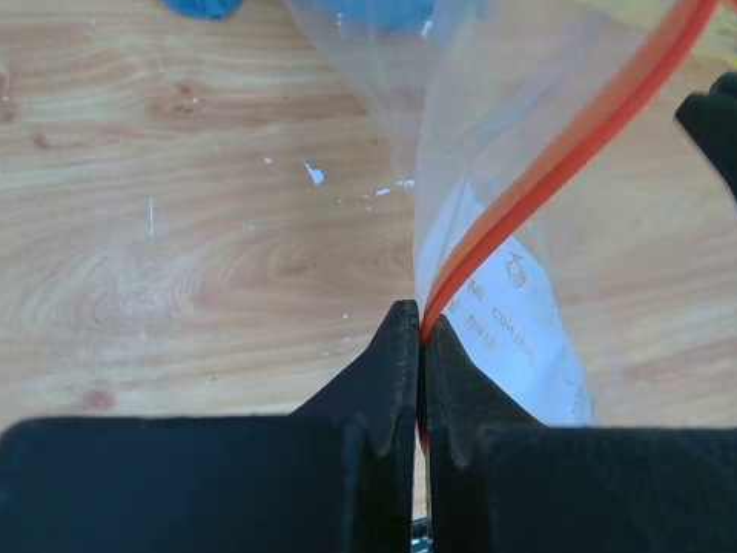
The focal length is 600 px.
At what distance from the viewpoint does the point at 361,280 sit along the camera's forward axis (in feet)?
1.211

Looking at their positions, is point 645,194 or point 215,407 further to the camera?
point 645,194

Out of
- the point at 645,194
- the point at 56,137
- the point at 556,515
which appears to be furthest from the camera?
the point at 645,194

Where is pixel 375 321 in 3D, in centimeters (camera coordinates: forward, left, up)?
(37.4, -0.5, -2.8)

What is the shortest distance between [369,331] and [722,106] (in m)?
0.250

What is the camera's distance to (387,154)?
36.5cm

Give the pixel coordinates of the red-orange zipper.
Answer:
[587,120]

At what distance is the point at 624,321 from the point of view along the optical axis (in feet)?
1.350

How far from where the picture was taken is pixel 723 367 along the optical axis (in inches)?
17.09

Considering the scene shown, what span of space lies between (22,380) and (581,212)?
348 mm

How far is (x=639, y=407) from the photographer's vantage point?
0.420 metres

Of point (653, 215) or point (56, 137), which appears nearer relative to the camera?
point (56, 137)

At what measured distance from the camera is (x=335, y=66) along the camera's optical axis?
353 millimetres

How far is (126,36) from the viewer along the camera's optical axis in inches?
12.96

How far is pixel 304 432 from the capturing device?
1.39 inches

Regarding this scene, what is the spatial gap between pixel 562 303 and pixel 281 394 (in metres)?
0.193

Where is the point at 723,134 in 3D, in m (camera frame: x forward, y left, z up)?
(0.161, -0.102, 0.041)

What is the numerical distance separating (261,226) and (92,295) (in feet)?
0.318
